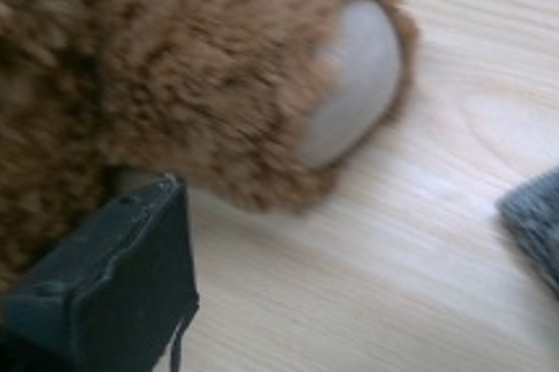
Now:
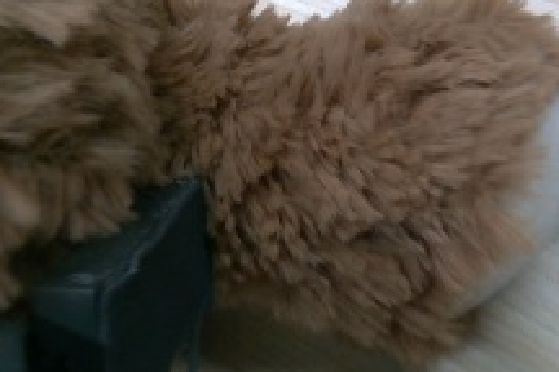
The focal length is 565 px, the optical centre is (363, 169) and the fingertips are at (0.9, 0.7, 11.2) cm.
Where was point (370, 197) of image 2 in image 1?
[229, 53]
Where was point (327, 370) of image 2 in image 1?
[225, 229]
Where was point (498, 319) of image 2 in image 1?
[351, 181]
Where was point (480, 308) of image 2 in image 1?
[332, 168]
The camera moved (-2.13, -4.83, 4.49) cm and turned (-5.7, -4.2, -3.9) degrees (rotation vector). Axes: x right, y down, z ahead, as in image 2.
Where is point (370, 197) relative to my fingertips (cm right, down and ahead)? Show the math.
Same point in image 1: (229, 53)
Lens distortion: small
Without the rotation = (229, 53) rotated by (5.7, 4.2, 3.9) degrees = (279, -13)
Shift in y = -13 - 197 = -210 px
Pixels from centre = -13 - 169 = -182 px
Depth = (focal length * move down - pixels from centre * move ahead) / shift = (565 * (-4.83) - (-182) * 4.49) / (-210) = (-2728.95 - (-817.18)) / (-210) = -1911.77 / (-210) = 9.1 cm
Right of the camera = (x - centre x) * depth / focal length = (370 - 363) * 9.1 / 565 = 0.1 cm
Down from the camera = (y - centre y) * depth / focal length = (197 - 169) * 9.1 / 565 = 0.5 cm
Offset = (right, down, depth) - fingertips = (0.1, 0.5, 9.1) - (0.9, 0.7, 11.2) = (-0.8, -0.2, -2.1) cm
Would the fingertips close on that exact spot? yes
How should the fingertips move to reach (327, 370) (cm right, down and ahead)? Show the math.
Same point in image 1: (225, 229)
Lens distortion: small
Without the rotation = (225, 229) rotated by (5.7, 4.2, 3.9) degrees = (267, 164)
Shift in y = 164 - 370 = -206 px
Pixels from centre = 164 - 169 = -5 px
Depth = (focal length * move down - pixels from centre * move ahead) / shift = (565 * (-4.83) - (-5) * 4.49) / (-206) = (-2728.95 - (-22.45)) / (-206) = -2706.5 / (-206) = 13.1 cm
Right of the camera = (x - centre x) * depth / focal length = (327 - 363) * 13.1 / 565 = -0.8 cm
Down from the camera = (y - centre y) * depth / focal length = (370 - 169) * 13.1 / 565 = 4.7 cm
Offset = (right, down, depth) - fingertips = (-0.8, 4.7, 13.1) - (0.9, 0.7, 11.2) = (-1.7, 4.0, 1.9) cm
Would the fingertips close on that exact spot? no
